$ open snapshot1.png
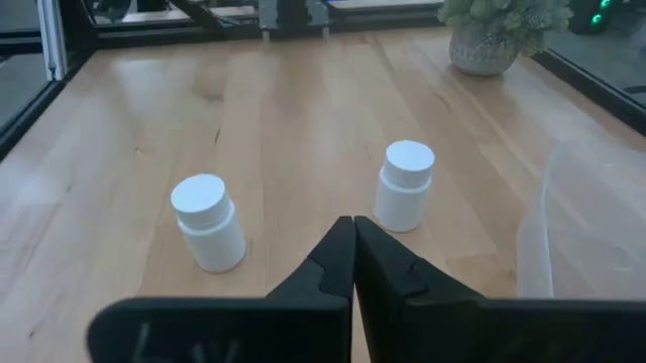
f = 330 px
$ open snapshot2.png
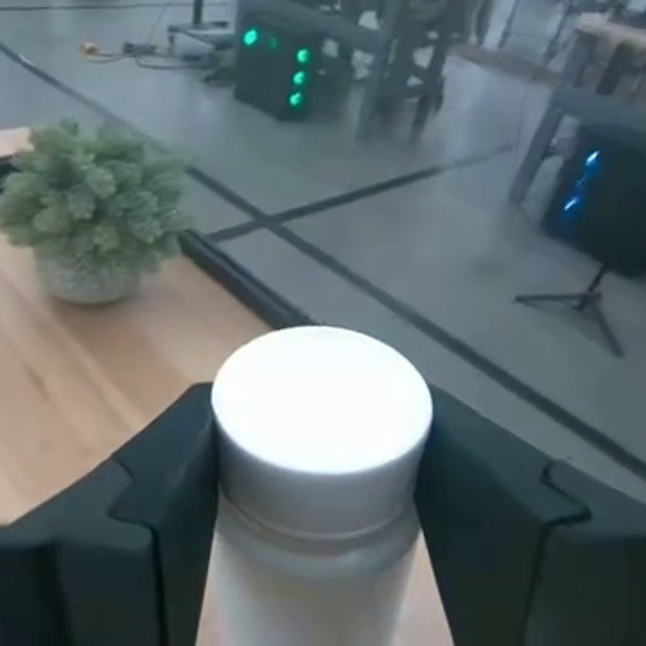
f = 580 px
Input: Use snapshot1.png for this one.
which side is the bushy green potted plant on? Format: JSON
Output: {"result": "right"}
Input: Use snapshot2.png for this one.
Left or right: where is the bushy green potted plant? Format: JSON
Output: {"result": "left"}
